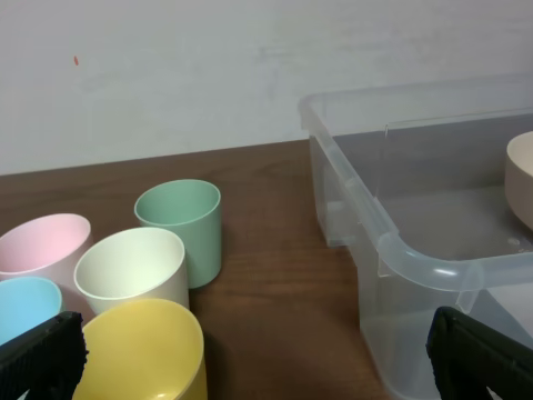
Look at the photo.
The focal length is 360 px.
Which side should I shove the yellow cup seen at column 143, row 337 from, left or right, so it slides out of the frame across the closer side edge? right
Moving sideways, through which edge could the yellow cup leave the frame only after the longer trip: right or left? right
